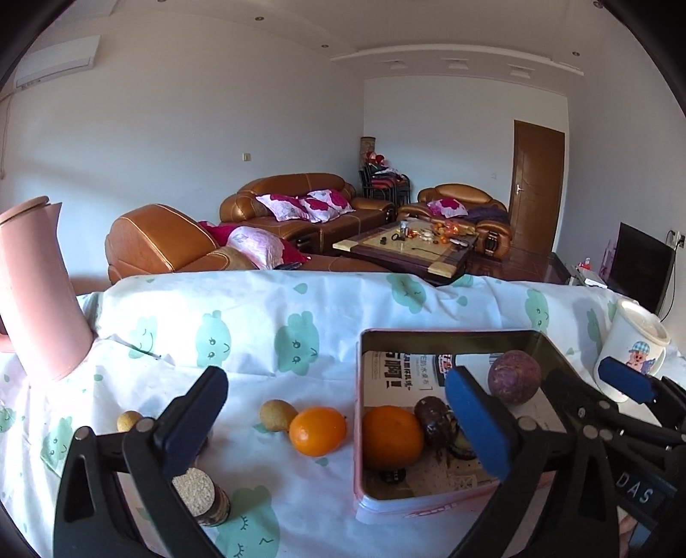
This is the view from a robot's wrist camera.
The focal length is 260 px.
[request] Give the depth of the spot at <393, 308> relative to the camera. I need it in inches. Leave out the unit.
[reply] 10.0
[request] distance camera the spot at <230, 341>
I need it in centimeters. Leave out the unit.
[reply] 25.1
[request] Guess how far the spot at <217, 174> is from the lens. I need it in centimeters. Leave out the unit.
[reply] 223.1
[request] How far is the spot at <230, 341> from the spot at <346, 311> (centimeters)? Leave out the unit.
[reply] 12.2
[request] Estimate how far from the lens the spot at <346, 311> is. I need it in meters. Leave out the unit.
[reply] 0.258
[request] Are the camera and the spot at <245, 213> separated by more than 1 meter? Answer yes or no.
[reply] yes
